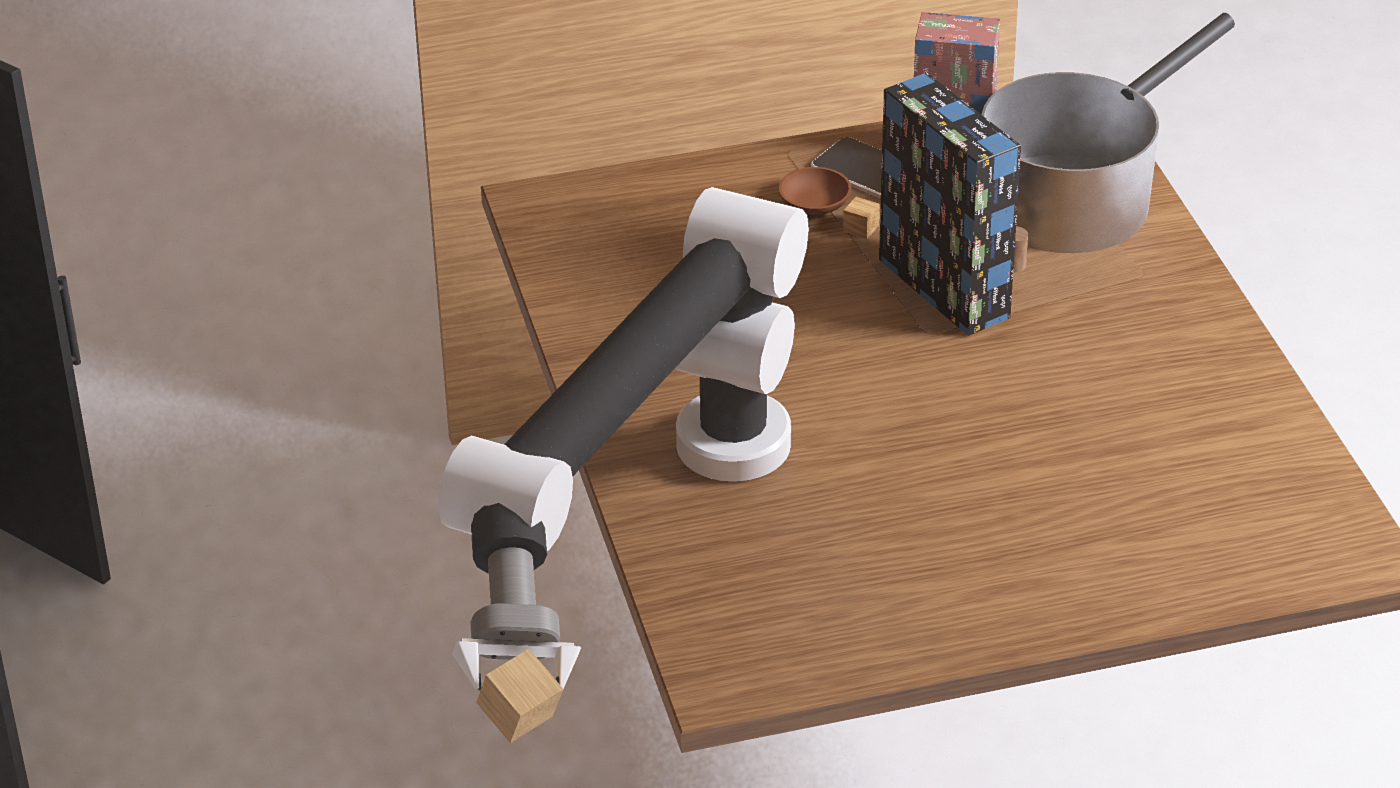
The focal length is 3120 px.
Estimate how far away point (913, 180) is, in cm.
339.2
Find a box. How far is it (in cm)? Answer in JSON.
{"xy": [948, 202], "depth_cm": 334.5}
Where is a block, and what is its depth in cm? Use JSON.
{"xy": [861, 217], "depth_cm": 353.9}
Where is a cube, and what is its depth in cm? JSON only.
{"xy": [519, 695], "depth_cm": 283.5}
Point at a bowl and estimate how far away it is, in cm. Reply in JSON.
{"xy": [815, 190], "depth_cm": 362.2}
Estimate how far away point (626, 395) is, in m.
3.025
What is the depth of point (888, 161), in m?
3.424
